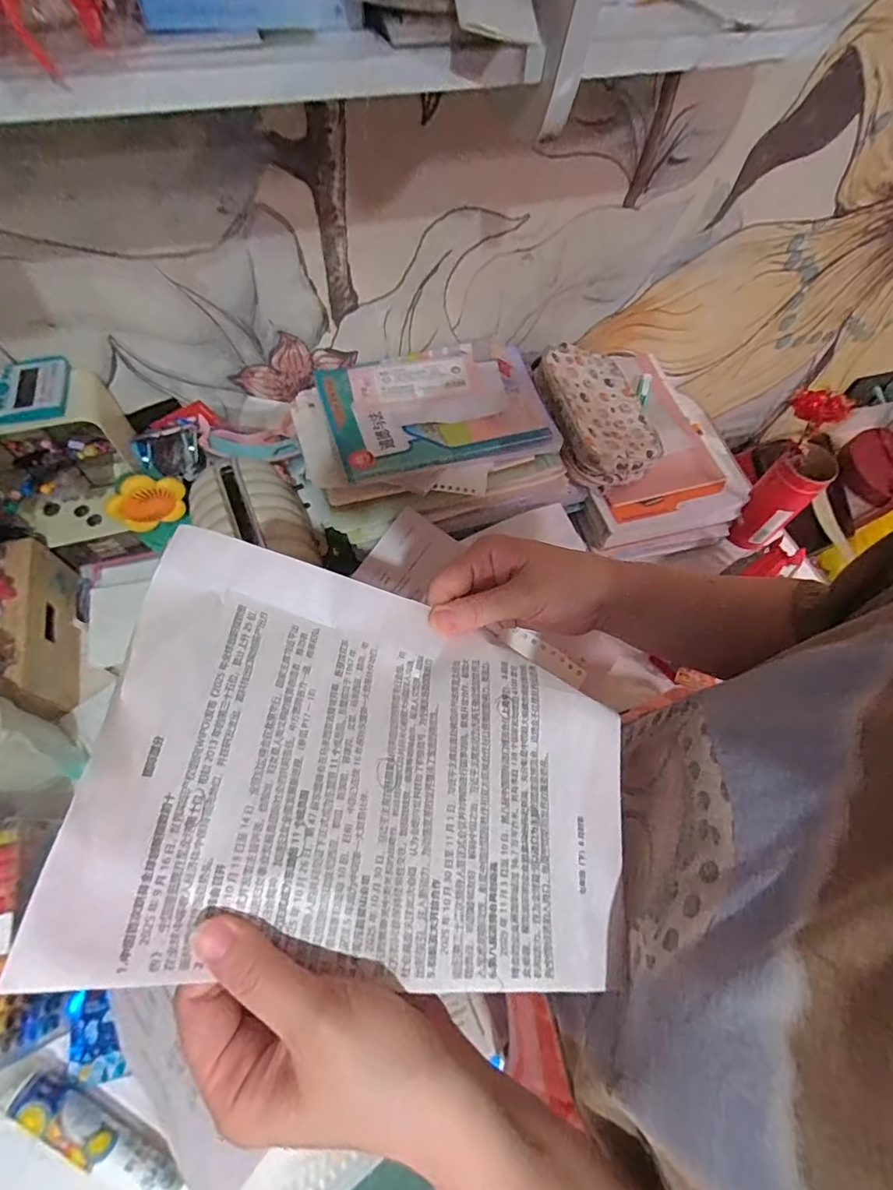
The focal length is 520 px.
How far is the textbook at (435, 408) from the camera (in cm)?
66.0
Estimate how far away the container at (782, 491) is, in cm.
69.2
